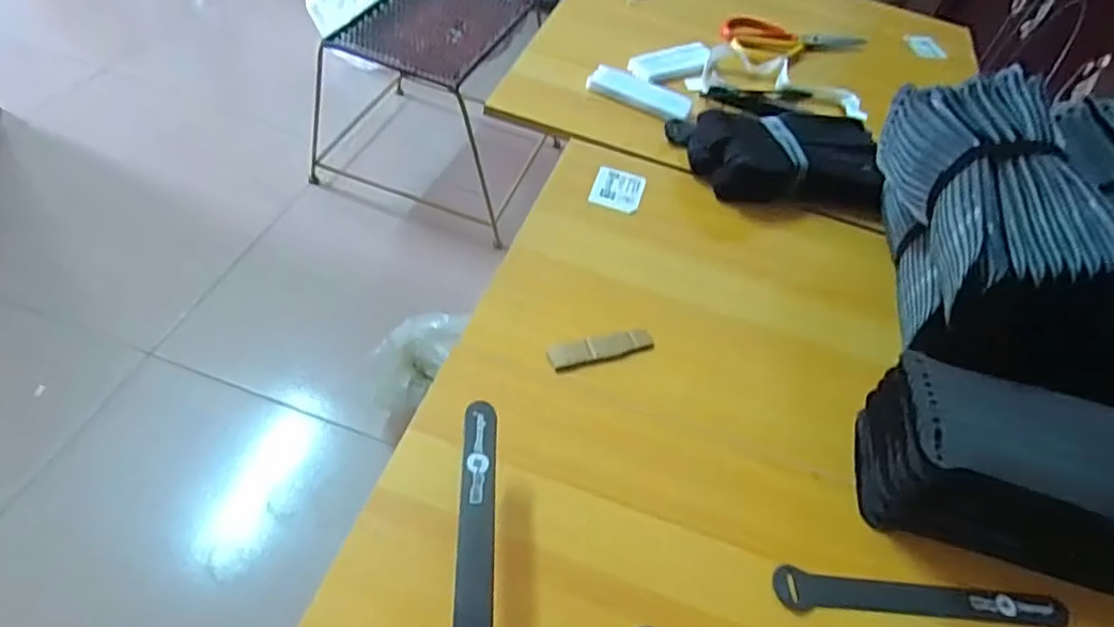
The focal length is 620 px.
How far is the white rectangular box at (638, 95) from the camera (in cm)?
71.1
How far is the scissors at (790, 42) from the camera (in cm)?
86.5
